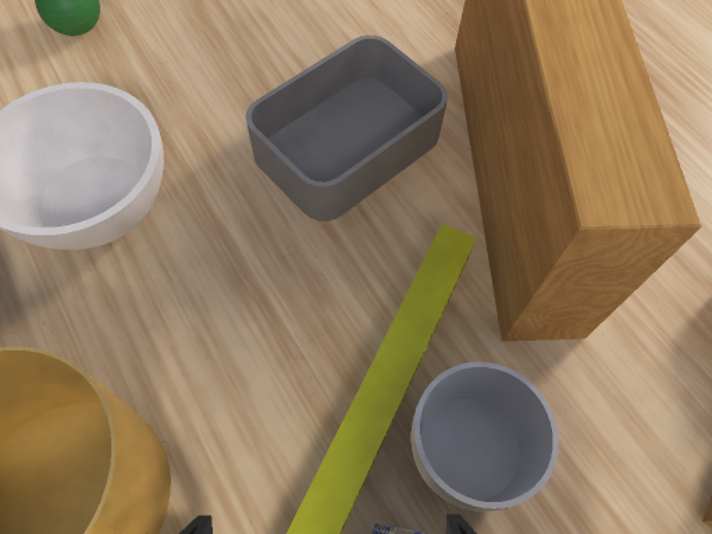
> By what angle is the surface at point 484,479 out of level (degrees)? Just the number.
0
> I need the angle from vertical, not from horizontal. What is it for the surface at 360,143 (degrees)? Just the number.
90
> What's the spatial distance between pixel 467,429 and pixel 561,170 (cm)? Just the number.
13.4
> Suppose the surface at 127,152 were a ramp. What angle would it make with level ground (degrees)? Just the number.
56
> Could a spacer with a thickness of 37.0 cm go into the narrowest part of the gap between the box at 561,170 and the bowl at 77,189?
Nope.
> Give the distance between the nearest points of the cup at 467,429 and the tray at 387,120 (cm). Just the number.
11.8
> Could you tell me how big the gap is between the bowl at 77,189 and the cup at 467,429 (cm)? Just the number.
17.2
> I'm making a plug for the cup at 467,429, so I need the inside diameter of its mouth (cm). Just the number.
5.7
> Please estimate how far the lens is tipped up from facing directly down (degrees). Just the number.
27
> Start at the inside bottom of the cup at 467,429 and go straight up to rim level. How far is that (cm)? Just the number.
3.8
